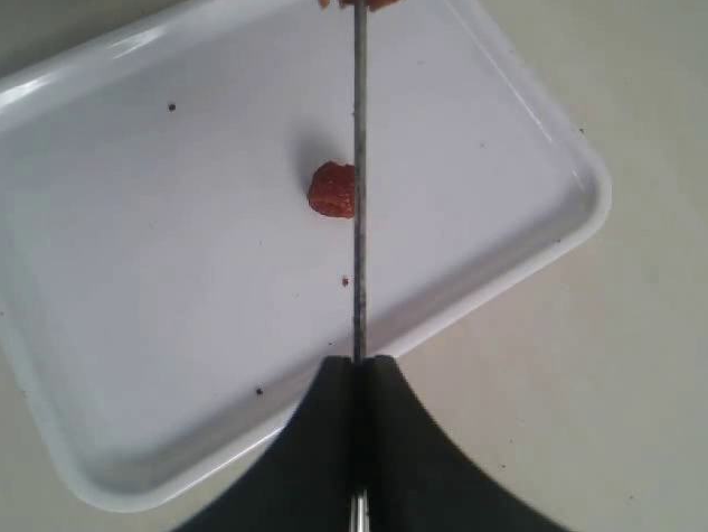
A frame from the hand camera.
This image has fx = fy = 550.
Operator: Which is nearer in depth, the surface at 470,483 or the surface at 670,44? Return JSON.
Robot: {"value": "surface at 470,483"}
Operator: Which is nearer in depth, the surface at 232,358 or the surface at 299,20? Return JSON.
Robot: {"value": "surface at 232,358"}
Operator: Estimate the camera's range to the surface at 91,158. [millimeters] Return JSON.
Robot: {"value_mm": 245}
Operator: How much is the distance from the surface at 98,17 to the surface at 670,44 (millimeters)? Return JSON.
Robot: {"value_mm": 292}
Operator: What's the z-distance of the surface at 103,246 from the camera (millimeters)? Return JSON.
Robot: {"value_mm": 236}
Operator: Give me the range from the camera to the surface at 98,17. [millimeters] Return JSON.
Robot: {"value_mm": 266}
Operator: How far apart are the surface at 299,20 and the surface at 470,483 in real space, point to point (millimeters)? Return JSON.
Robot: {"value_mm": 255}
